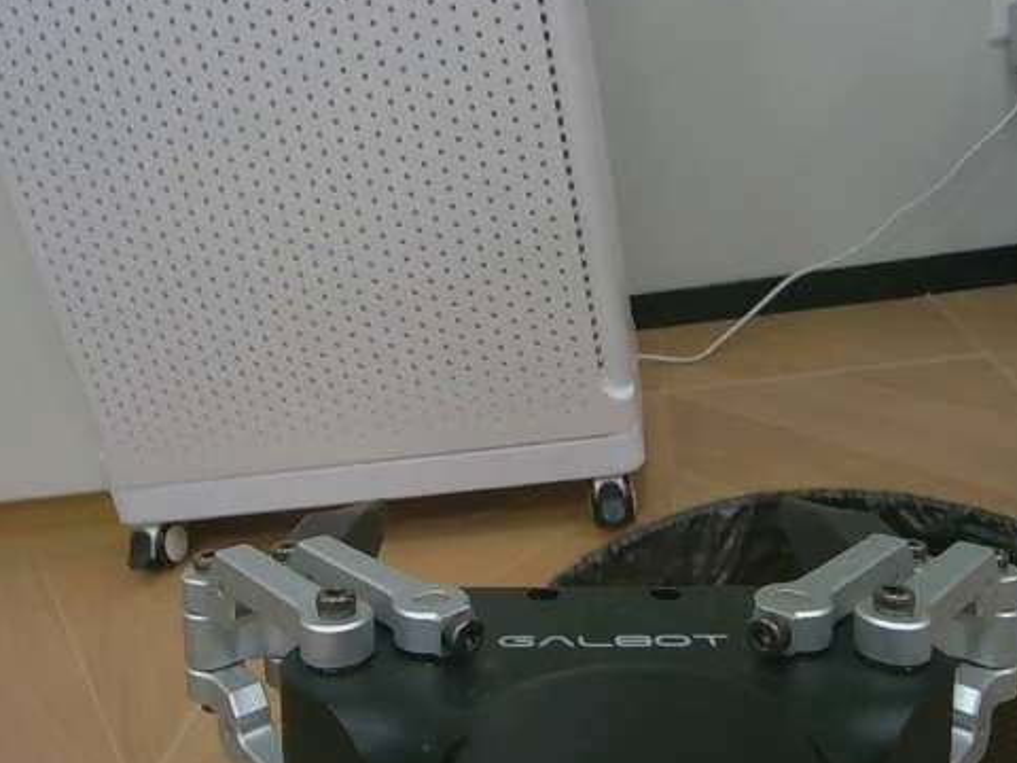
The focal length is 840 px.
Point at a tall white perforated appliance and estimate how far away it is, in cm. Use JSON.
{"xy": [274, 47], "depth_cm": 69.8}
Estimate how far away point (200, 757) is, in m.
0.631
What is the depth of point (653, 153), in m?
1.219
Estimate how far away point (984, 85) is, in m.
1.138
